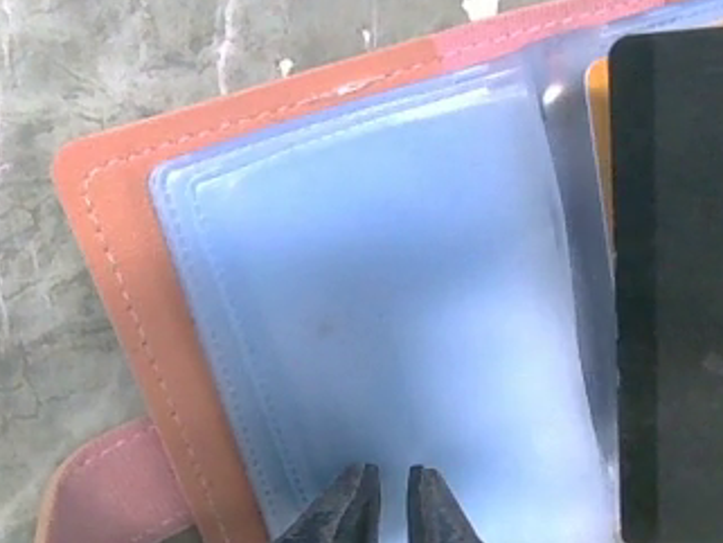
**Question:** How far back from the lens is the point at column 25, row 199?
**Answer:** 12.7 cm

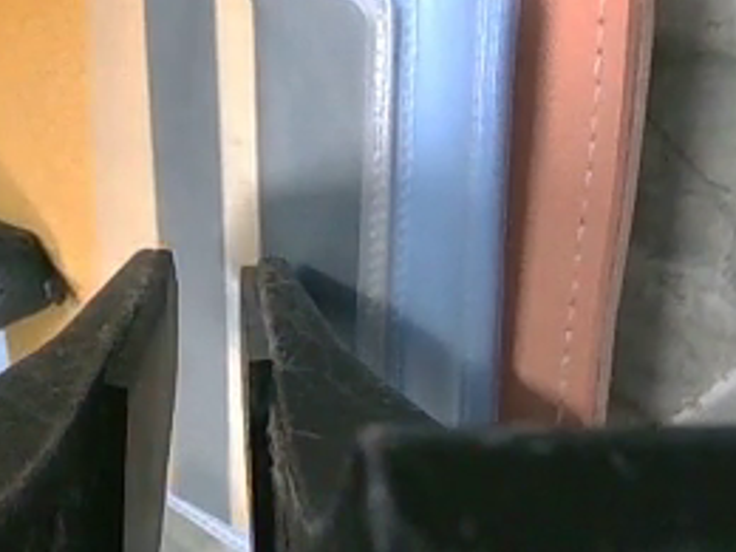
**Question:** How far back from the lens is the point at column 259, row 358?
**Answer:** 10.7 cm

